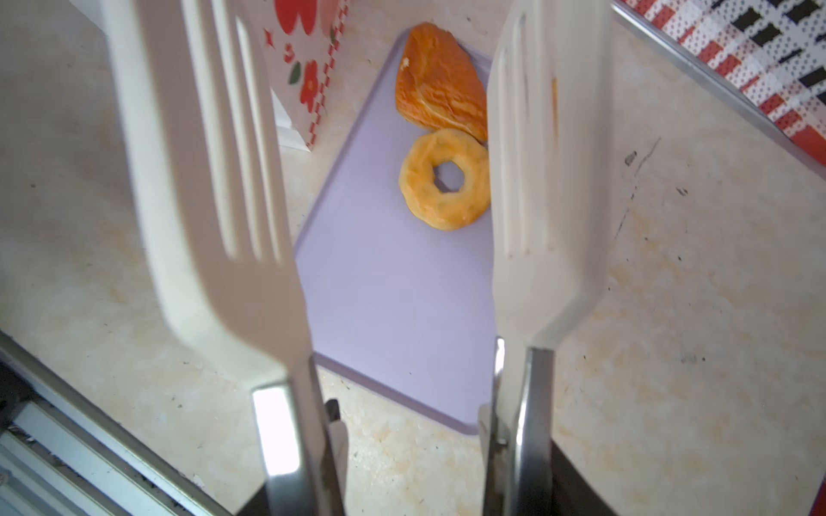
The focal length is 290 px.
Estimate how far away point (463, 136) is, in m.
0.314
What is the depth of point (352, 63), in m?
0.346
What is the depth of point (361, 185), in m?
0.326
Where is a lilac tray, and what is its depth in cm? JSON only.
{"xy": [397, 278], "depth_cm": 31.7}
